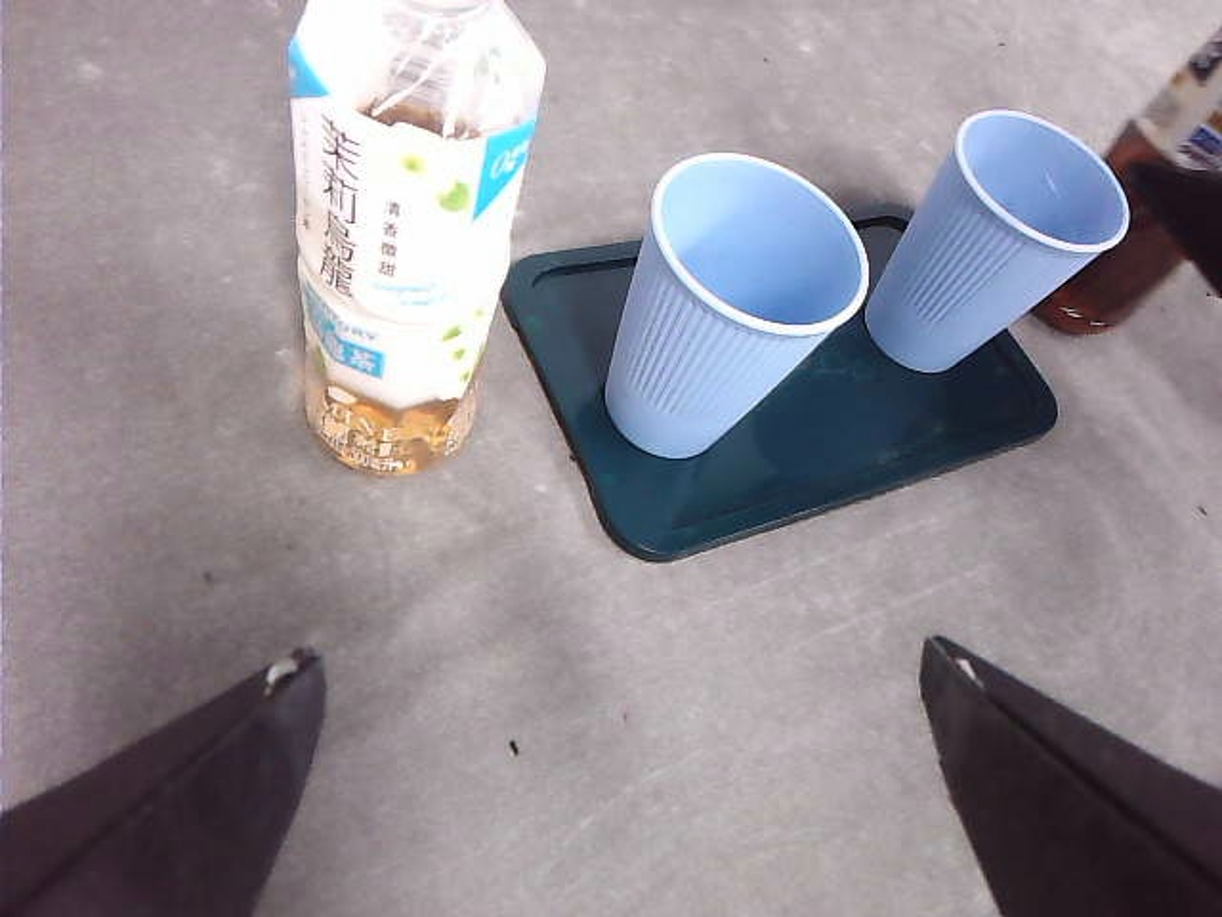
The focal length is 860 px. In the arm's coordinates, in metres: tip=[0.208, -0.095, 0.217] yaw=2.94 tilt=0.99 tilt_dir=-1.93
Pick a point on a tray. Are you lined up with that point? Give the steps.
Tray: at (854, 428)
Spot straight below the gripper: (487, 896)
Error right in the picture ≈ 0.158 m
Error up in the picture ≈ 0.208 m
Picture right, in the arm's axes = (cos(yaw), sin(yaw)) = (cos(2.94), sin(2.94)) = (-0.980, 0.200)
Picture up, in the arm's axes = (-sin(yaw), cos(yaw)) = (-0.200, -0.980)
Move = error right × picture right + error up × picture up = 0.158 × (-0.980, 0.200) + 0.208 × (-0.200, -0.980) = (-0.196, -0.172) m
Goal = tip + move = (0.208, -0.095) + (-0.196, -0.172) = (0.012, -0.267) m
Length of the move = √((-0.196)² + (-0.172)²) = 0.261 m
Lined up (within 0.02 m)? 0.261 ≥ 0.02, so no
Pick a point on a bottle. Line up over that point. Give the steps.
Bottle: at (417, 94)
Spot straight below the gripper: (487, 896)
Error right in the picture ≈ -0.049 m
Error up in the picture ≈ 0.146 m
Picture right, in the arm's axes = (cos(yaw), sin(yaw)) = (cos(2.94), sin(2.94)) = (-0.980, 0.200)
Picture up, in the arm's axes = (-sin(yaw), cos(yaw)) = (-0.200, -0.980)
Move = error right × picture right + error up × picture up = -0.049 × (-0.980, 0.200) + 0.146 × (-0.200, -0.980) = (0.019, -0.153) m
Goal = tip + move = (0.208, -0.095) + (0.019, -0.153) = (0.227, -0.248) m
Length of the move = √(0.019² + (-0.153)²) = 0.154 m
Already lined up (within 0.02 m)? 0.154 ≥ 0.02, so no
